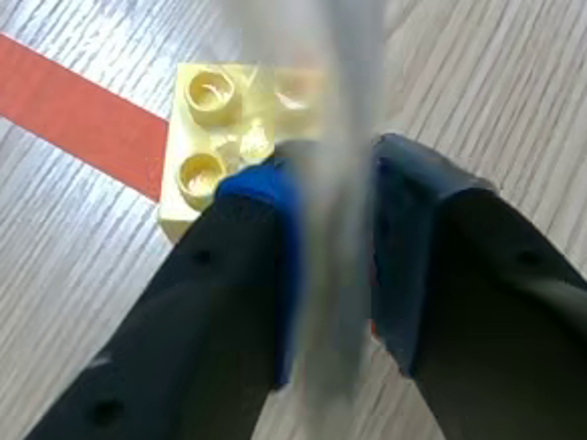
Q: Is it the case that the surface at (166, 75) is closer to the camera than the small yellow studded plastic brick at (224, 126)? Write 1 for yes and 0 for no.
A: 0
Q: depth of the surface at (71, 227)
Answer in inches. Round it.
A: 8 in
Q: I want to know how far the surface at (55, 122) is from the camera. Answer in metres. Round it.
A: 0.22 m
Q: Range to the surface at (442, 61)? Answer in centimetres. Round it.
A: 21 cm
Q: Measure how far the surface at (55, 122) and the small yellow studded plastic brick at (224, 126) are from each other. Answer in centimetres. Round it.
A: 7 cm
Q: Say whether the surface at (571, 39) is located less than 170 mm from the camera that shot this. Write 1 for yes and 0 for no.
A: 0
